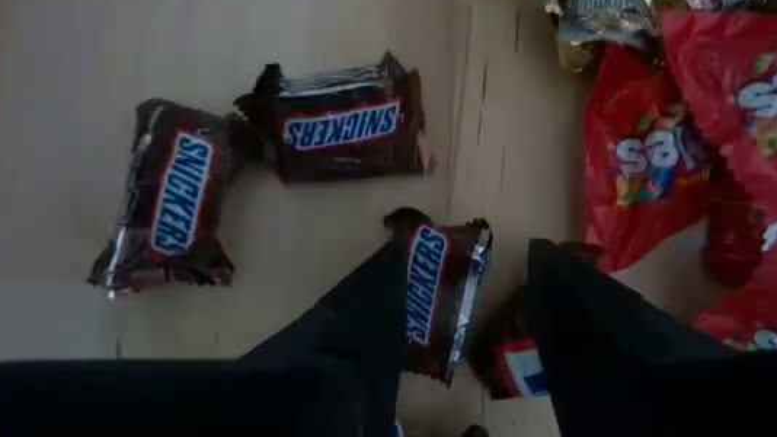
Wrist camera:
the red packet @ (x=648, y=162) actual length (inches): 2
lens-to-red packet @ (x=648, y=162) distance (inches): 5
